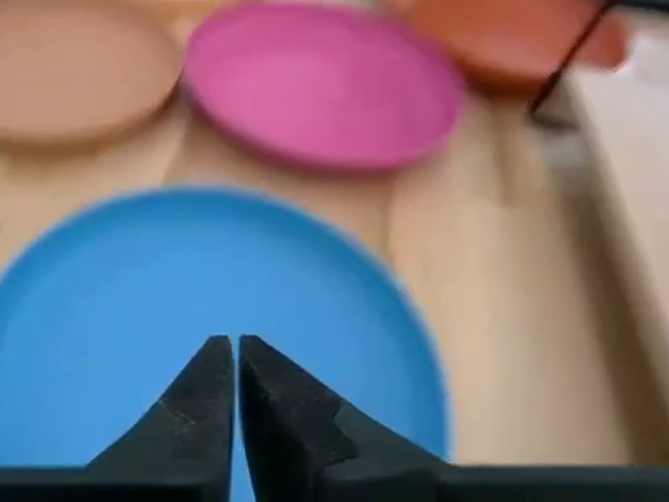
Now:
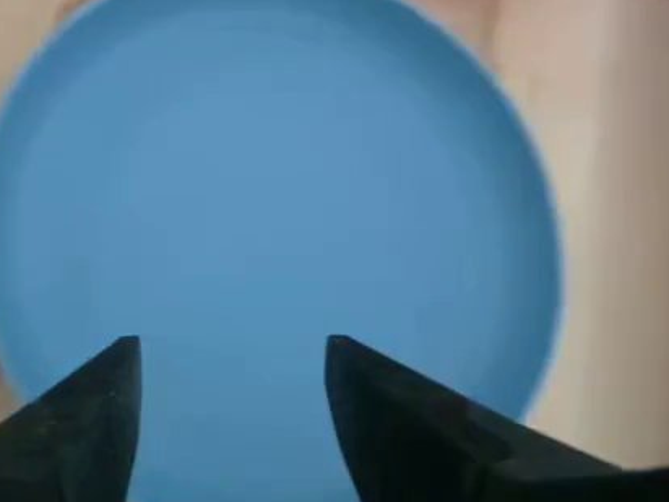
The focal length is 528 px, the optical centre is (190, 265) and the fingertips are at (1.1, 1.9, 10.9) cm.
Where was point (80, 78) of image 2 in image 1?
[60, 263]
